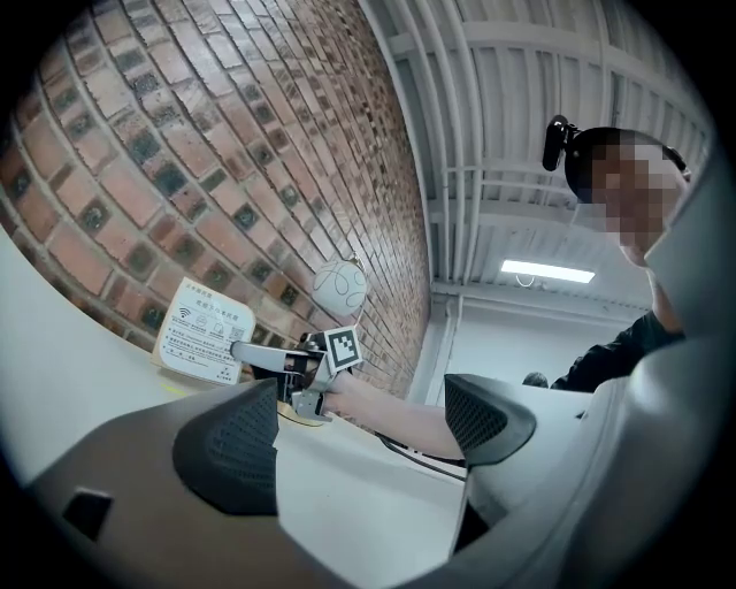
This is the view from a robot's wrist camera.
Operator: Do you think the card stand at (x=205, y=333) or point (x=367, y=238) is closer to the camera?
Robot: It looks like the card stand at (x=205, y=333) is nearer.
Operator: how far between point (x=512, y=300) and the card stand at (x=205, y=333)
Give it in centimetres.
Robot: Around 320.8 centimetres, point to point.
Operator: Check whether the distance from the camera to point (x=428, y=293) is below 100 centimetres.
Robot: no
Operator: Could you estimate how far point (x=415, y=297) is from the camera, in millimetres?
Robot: It's roughly 1705 millimetres from the lens.
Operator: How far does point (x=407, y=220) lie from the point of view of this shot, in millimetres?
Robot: About 1154 millimetres from the camera.
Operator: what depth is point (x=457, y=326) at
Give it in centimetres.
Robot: About 262.7 centimetres from the camera.
